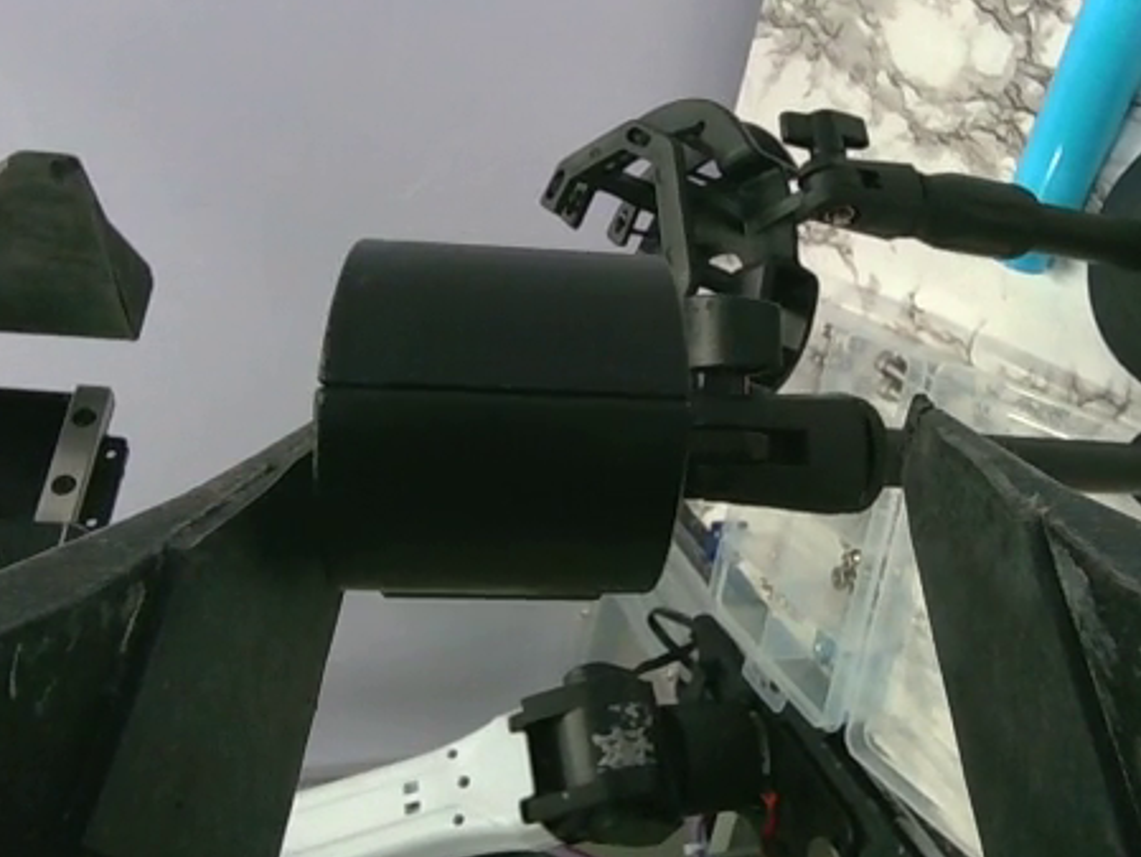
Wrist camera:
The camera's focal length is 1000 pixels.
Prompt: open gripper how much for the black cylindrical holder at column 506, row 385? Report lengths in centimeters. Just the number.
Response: 4.4

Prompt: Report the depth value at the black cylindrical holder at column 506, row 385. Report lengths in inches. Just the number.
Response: 4.7

